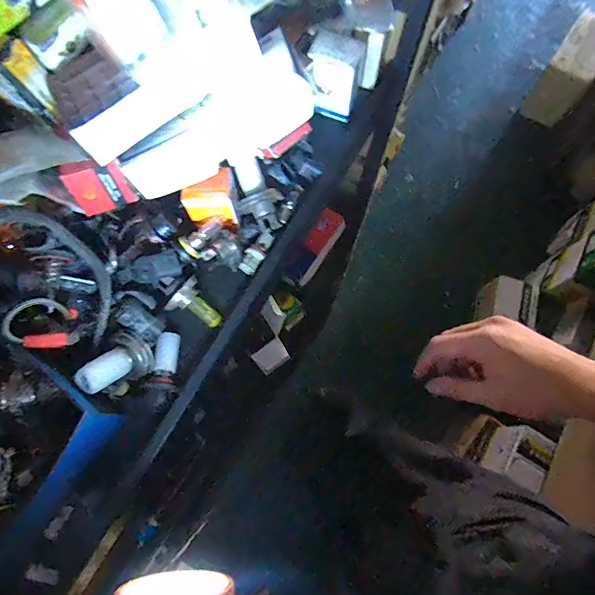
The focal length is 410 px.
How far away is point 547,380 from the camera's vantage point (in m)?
0.357

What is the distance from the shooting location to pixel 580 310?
4.521 feet

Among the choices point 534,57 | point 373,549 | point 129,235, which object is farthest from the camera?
point 534,57

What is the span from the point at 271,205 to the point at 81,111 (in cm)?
17.3

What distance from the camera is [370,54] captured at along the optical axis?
16.81 inches

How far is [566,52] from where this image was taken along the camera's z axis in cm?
194.7

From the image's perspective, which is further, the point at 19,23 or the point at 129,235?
the point at 129,235

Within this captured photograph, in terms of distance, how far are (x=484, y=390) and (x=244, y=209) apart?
28.6cm

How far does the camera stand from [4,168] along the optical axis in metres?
0.307

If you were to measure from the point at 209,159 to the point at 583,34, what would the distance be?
2.493 m

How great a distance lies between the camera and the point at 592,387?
34.2 cm

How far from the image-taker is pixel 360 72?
45.0 cm

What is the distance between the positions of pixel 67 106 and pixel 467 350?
0.398 metres

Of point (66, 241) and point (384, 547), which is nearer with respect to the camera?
point (66, 241)

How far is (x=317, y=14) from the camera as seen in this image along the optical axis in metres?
0.386

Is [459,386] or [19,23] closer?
[19,23]

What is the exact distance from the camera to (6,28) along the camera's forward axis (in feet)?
1.003

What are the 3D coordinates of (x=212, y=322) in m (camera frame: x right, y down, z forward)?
(-0.079, 0.023, 0.383)

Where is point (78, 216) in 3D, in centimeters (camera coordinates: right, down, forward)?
(-19.7, -7.3, 37.2)

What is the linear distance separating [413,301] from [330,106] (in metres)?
1.208

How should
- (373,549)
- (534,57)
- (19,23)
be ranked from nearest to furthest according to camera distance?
(19,23) < (373,549) < (534,57)

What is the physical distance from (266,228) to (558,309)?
137.7 cm

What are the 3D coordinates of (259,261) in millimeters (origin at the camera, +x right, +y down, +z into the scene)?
(-36, -35, 395)
